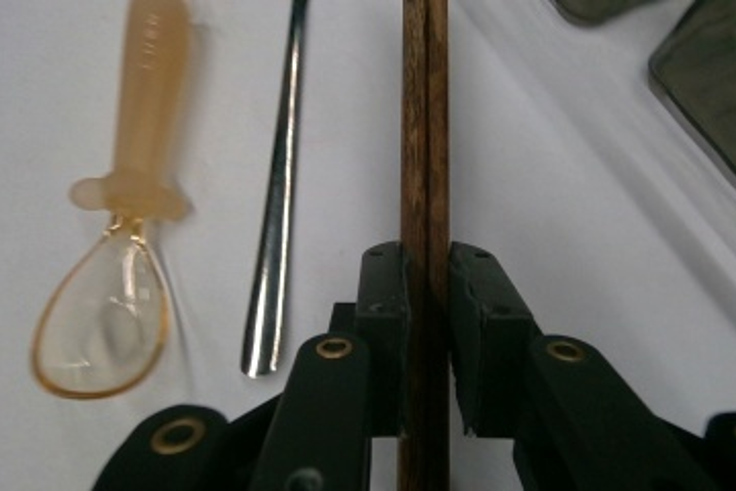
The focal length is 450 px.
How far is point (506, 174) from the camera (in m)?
0.134
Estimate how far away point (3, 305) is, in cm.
11.9
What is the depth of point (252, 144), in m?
0.138
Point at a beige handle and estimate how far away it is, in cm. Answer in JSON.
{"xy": [131, 193], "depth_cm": 12.3}
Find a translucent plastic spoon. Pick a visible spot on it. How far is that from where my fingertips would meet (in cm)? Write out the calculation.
Where the fingertips would meet: at (415, 271), depth ≈ 11.2 cm
Translucent plastic spoon: at (105, 322), depth ≈ 11.8 cm
Forward = object depth - fingertip depth = 11.8 - 11.2 = 0.6 cm
Right of the fingertips ≈ -8.2 cm
Down from the fingertips ≈ 1.4 cm
Straight-line distance = √(forward² + right² + down²) = √(0.6² + (-8.2)² + 1.4²) = 8.3 cm
